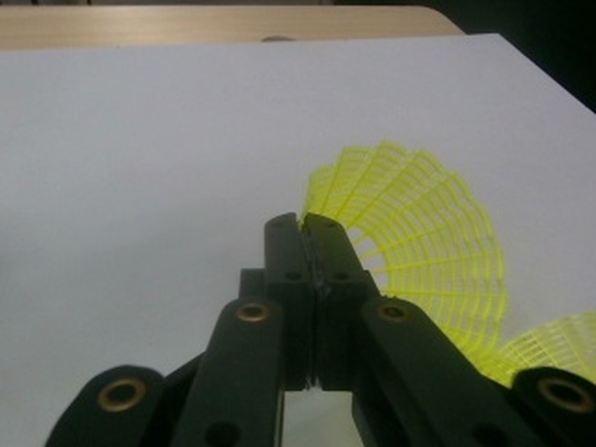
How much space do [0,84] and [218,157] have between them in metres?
0.15

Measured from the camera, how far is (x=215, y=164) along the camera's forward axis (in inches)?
9.51

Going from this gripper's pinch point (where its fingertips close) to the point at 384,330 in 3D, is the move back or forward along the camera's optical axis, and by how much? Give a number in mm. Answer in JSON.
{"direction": "back", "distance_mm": 45}

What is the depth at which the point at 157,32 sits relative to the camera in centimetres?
35.1

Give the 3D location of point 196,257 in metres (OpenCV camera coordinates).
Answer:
(-0.051, 0.017, 0.200)

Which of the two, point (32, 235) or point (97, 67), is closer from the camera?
point (32, 235)

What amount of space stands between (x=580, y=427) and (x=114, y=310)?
0.17 metres

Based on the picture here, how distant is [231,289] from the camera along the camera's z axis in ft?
0.64

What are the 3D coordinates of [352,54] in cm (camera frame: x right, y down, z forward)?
(4.8, -15.0, 36.3)

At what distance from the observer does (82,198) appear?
0.20 meters

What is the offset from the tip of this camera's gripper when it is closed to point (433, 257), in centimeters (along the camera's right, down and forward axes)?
(5.5, 0.8, 5.9)

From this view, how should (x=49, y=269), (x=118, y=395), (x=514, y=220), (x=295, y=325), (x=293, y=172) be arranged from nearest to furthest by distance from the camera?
1. (x=118, y=395)
2. (x=295, y=325)
3. (x=49, y=269)
4. (x=293, y=172)
5. (x=514, y=220)

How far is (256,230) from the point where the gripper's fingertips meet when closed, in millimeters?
110

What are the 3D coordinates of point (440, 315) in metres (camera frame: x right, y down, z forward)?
(0.059, 0.039, 0.175)

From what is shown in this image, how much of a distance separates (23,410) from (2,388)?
0.041 feet

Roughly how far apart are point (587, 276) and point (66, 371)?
29.5 cm

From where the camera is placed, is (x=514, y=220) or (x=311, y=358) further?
(x=514, y=220)

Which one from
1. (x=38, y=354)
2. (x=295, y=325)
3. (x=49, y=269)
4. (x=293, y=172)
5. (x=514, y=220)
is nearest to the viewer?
(x=295, y=325)

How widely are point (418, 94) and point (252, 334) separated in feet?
1.08

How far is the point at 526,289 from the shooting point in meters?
0.25

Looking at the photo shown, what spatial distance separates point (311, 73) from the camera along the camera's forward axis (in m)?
0.33

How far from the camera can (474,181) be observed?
29.5cm

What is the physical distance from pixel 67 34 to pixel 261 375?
0.37 meters

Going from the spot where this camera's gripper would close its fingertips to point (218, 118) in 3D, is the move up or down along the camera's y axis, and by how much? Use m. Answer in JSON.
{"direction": "up", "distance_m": 0.077}

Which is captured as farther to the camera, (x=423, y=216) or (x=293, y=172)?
(x=293, y=172)

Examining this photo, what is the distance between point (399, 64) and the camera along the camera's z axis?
373 mm

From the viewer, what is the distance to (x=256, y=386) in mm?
55
